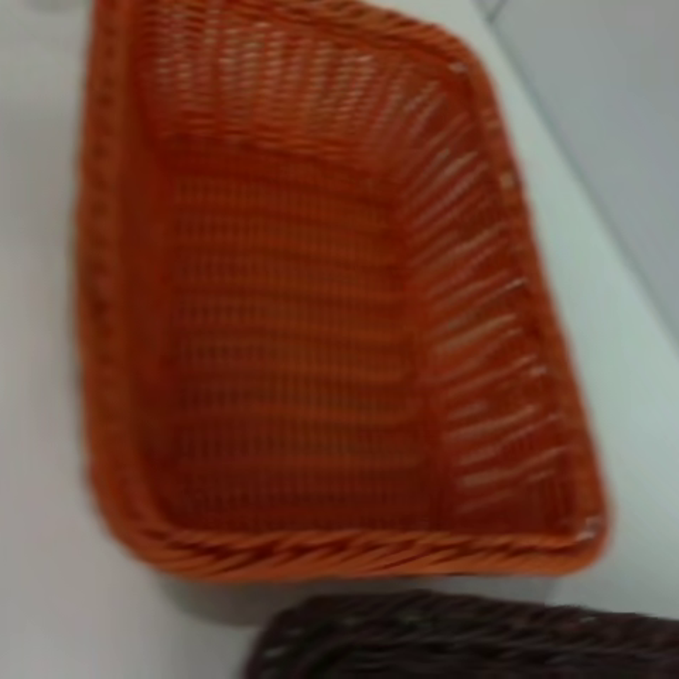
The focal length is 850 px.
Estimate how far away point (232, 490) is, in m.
0.368
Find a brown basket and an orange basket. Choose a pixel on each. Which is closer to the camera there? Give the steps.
Brown basket: at (418, 633), depth ≈ 29.9 cm
Orange basket: at (328, 385), depth ≈ 41.2 cm
Compare the depths: 29.9 < 41.2
Closer to the camera: brown basket
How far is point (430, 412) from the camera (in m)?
0.429
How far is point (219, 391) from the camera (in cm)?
38.6
